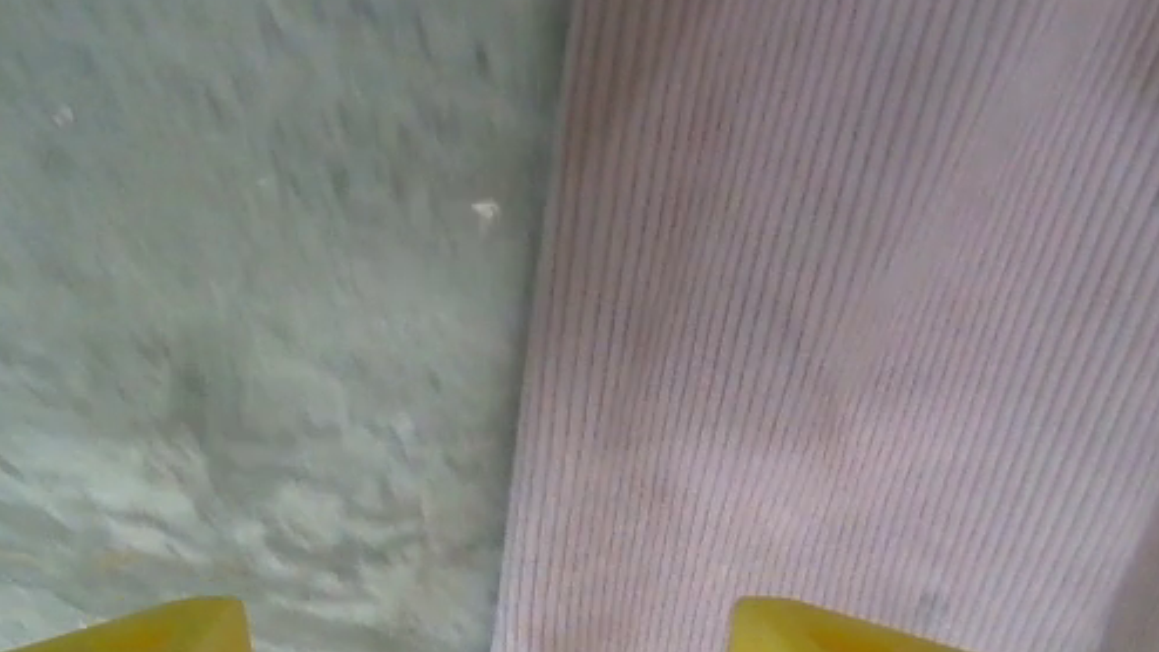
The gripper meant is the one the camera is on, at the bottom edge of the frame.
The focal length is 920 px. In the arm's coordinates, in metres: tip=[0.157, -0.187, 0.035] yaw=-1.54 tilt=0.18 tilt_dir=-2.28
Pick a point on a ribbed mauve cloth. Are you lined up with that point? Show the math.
Ribbed mauve cloth: at (871, 329)
Going straight down, the gripper lands at: (458, 470)
Gap right in the image ≈ 0.050 m
Gap up in the image ≈ 0.017 m
Image right, in the arm's axes = (cos(yaw), sin(yaw)) = (cos(-1.54), sin(-1.54)) = (0.031, -1.000)
Image up, in the arm's axes = (-sin(yaw), cos(yaw)) = (1.000, 0.031)
Move = gap right · image right + gap up · image up = 0.050 · (0.031, -1.000) + 0.017 · (1.000, 0.031) = (0.019, -0.049) m
Goal = tip + move = (0.157, -0.187) + (0.019, -0.049) = (0.176, -0.236) m
Distance to move = √(0.019² + (-0.049)²) = 0.053 m
Lined up (within 0.02 m)? 0.053 ≥ 0.02, so no
